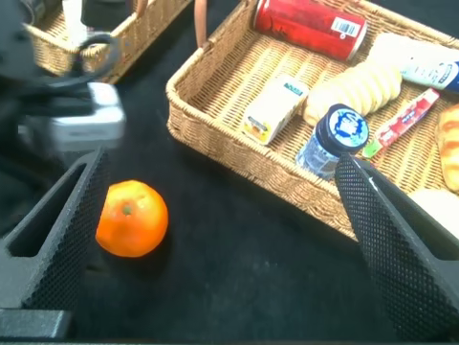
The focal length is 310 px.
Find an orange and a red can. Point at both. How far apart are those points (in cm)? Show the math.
Orange: pixel (132, 225), depth ≈ 28.6 cm
Red can: pixel (300, 22), depth ≈ 42.3 cm
Gap across the image ≈ 32.5 cm
Depth gap = 42.3 - 28.6 = 13.7 cm
Distance = sqrt(gap across the image^2 + depth gap^2) = sqrt(32.5^2 + 13.7^2) = 35.3 cm
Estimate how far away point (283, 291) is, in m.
0.315
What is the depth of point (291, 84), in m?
0.376
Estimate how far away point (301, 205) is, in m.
0.350
